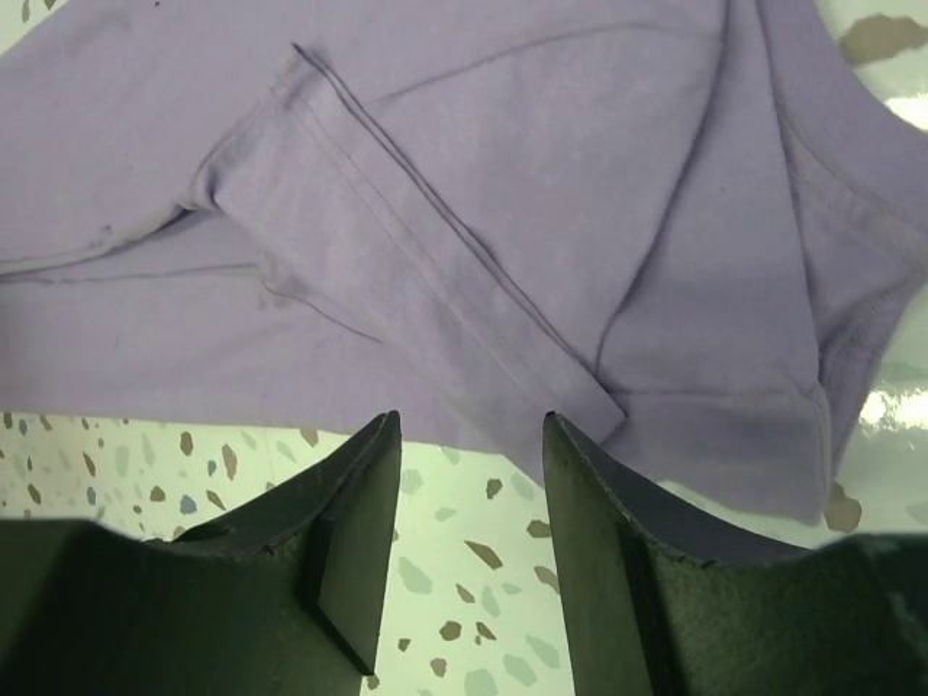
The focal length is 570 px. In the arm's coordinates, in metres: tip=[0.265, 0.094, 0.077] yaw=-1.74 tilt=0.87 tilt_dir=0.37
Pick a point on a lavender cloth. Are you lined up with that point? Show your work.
Lavender cloth: at (485, 216)
Spot straight below the gripper: (568, 380)
Error right in the image ≈ -0.033 m
Error up in the image ≈ 0.058 m
Image right, in the arm's axes = (cos(yaw), sin(yaw)) = (cos(-1.74), sin(-1.74)) = (-0.168, -0.986)
Image up, in the arm's axes = (-sin(yaw), cos(yaw)) = (0.986, -0.168)
Move = error right × image right + error up × image up = -0.033 × (-0.168, -0.986) + 0.058 × (0.986, -0.168) = (0.063, 0.023) m
New position = tip + move = (0.265, 0.094) + (0.063, 0.023) = (0.328, 0.117) m
Length of the move = √(0.063² + 0.023²) = 0.067 m
Lined up (within 0.02 m)? 0.067 ≥ 0.02, so no
